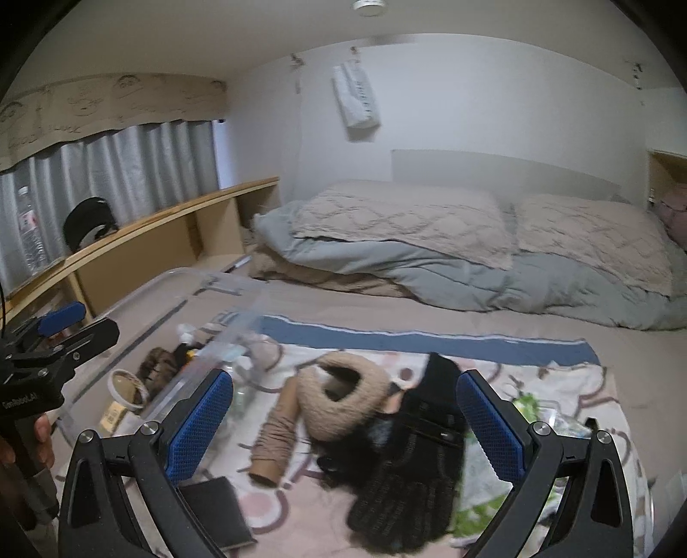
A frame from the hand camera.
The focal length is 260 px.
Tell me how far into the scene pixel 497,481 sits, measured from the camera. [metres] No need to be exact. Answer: 0.20 m, roughly.
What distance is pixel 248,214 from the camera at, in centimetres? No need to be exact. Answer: The camera is 132 cm from pixel 248,214.
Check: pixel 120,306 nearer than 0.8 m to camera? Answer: Yep.
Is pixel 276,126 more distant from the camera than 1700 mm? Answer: Nope.
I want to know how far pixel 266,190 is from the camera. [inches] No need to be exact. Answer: Approximately 49 in.
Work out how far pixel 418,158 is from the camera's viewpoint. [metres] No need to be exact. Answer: About 0.98 m.
